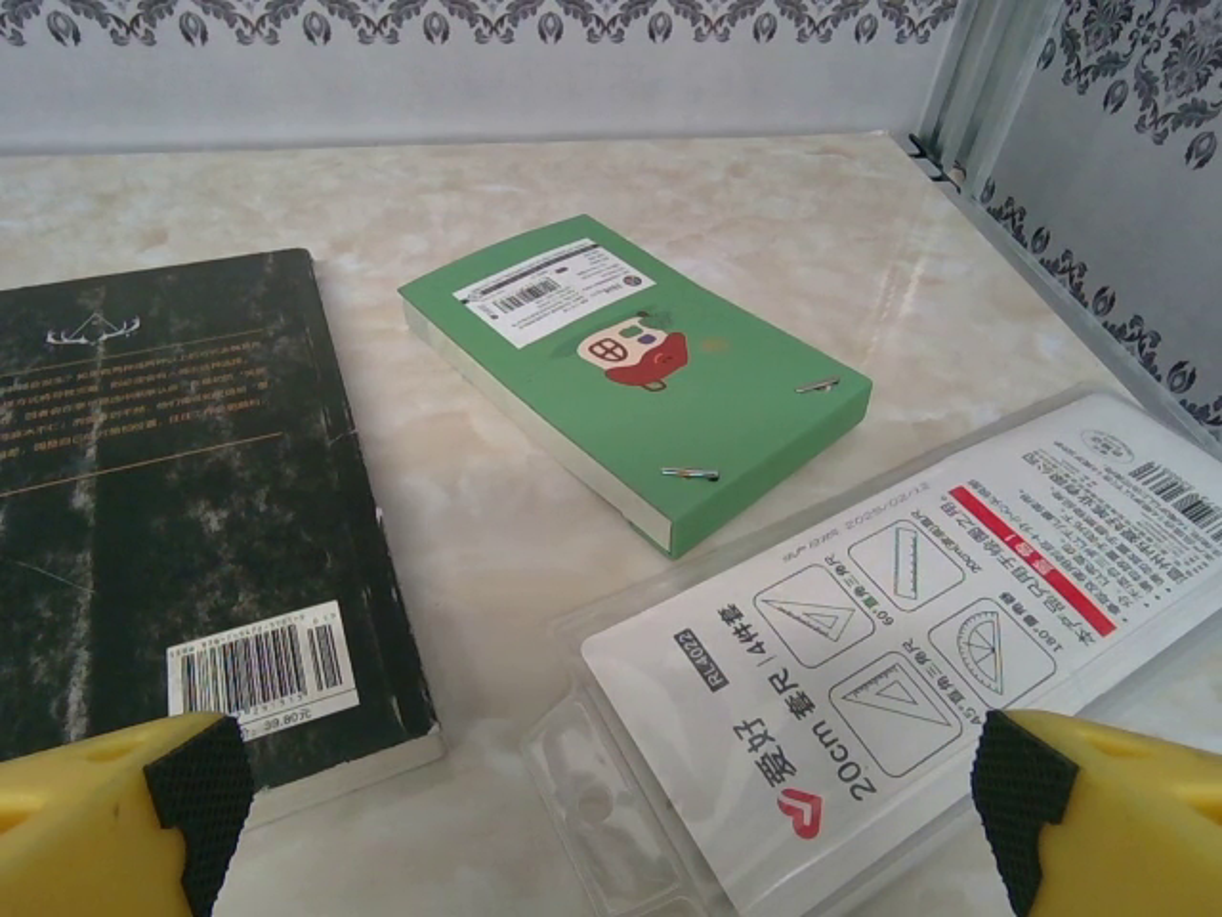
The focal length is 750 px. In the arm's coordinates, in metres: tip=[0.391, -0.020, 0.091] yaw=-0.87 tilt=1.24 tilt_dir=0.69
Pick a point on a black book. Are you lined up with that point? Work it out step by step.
Black book: at (172, 478)
Where the gripper would land, going straight down: (605, 908)
Error right in the image ≈ -0.119 m
Error up in the image ≈ 0.103 m
Image right, in the arm's axes = (cos(yaw), sin(yaw)) = (cos(-0.87), sin(-0.87)) = (0.645, -0.764)
Image up, in the arm's axes = (-sin(yaw), cos(yaw)) = (0.764, 0.645)
Move = error right · image right + error up · image up = -0.119 · (0.645, -0.764) + 0.103 · (0.764, 0.645) = (0.002, 0.157) m
Goal = tip + move = (0.391, -0.020) + (0.002, 0.157) = (0.393, 0.137) m
Length of the move = √(0.002² + 0.157²) = 0.157 m
Lined up (within 0.02 m)? 0.157 ≥ 0.02, so no
